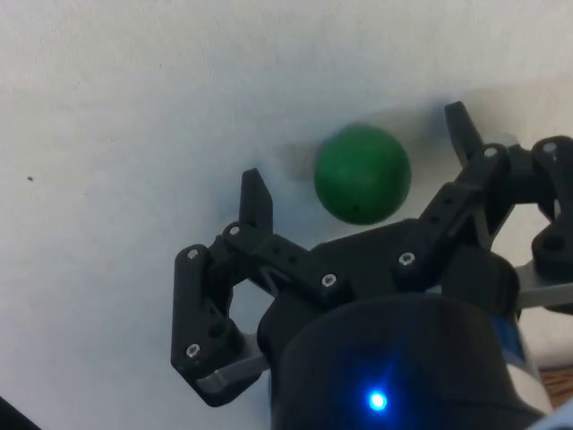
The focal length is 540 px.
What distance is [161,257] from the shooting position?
32.1cm

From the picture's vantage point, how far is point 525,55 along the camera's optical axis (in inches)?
8.84

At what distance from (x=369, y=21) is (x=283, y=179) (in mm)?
88

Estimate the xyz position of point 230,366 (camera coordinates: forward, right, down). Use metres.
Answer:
(0.154, -0.016, 0.040)

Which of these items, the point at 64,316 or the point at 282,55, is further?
the point at 64,316

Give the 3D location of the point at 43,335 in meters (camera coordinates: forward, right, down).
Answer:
(0.383, -0.171, 0.077)

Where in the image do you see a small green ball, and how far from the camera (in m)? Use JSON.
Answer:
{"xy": [363, 174], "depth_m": 0.223}

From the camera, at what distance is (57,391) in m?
0.431

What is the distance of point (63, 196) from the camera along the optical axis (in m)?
0.296

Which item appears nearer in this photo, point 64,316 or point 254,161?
point 254,161

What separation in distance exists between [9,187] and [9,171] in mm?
12

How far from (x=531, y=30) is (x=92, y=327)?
31.3cm

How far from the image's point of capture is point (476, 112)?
0.243 meters

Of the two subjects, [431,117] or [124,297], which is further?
[124,297]

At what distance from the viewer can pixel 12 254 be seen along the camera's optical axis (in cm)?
33.0

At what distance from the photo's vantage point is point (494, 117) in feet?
0.801

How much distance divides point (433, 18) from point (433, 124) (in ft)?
0.158

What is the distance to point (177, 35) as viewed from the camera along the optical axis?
0.759 feet
